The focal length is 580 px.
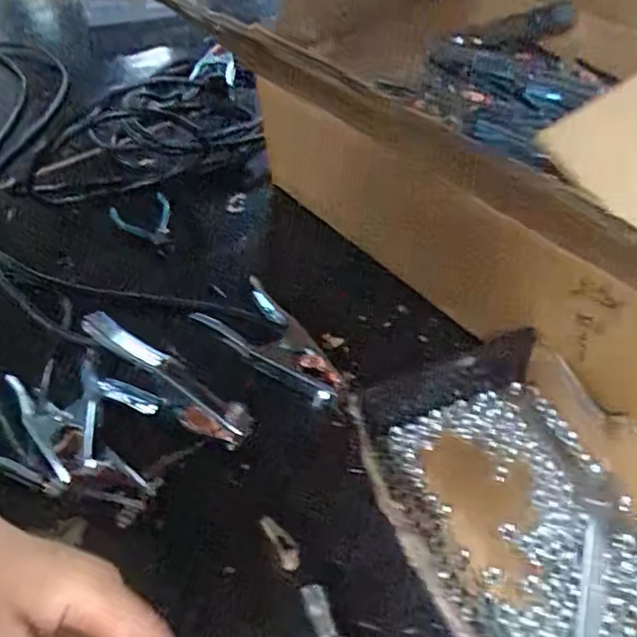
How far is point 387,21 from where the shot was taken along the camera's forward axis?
2.594 feet

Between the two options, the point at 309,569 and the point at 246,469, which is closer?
the point at 309,569

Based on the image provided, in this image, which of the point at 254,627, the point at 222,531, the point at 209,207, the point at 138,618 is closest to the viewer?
the point at 138,618

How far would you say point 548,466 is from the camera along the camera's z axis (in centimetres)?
45.6

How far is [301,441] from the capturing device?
49.6 cm

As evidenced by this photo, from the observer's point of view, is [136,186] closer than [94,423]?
No

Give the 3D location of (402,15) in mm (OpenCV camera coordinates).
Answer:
(106, -384, 738)

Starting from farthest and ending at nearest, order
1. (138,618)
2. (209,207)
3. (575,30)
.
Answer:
(209,207), (575,30), (138,618)

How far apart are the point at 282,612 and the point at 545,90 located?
58.5cm

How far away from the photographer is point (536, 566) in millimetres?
407

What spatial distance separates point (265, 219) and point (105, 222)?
206mm

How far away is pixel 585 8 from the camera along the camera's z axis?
1.910 feet

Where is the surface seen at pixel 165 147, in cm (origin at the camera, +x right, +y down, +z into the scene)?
(-21.2, -23.7, 80.8)

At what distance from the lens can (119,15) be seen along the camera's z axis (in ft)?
3.926

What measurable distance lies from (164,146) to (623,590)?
0.727m

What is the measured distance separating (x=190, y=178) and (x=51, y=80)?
516mm

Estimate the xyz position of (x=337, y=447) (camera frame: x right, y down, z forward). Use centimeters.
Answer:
(1.6, 10.7, 48.5)

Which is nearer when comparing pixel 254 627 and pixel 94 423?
pixel 254 627

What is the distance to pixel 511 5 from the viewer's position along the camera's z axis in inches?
24.69

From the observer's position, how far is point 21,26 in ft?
3.702

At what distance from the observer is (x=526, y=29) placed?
674 mm

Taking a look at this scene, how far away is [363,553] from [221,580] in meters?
0.106

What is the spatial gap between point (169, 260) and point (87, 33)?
0.750 m
